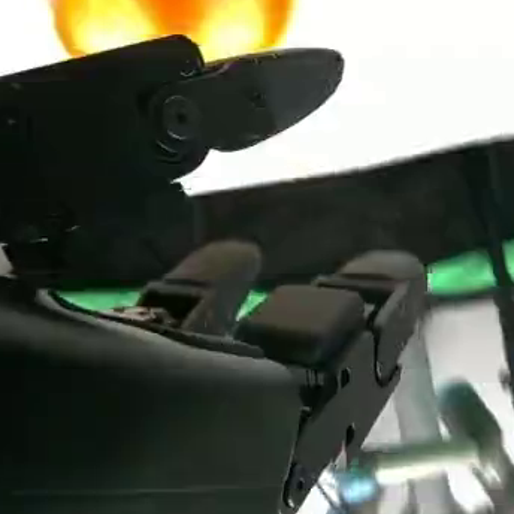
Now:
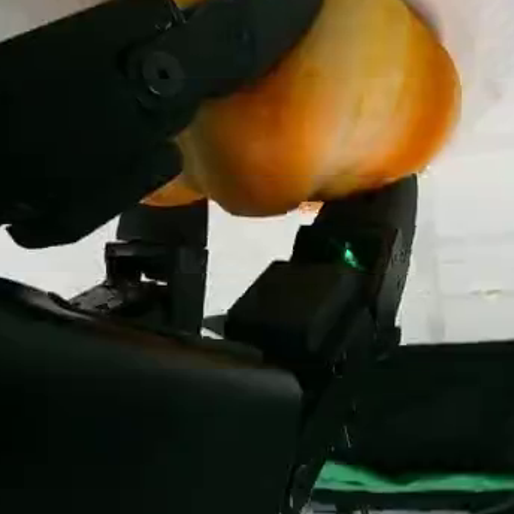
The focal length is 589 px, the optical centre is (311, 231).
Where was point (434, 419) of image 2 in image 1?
[310, 242]
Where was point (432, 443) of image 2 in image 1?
[310, 261]
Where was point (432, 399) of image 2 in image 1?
[307, 227]
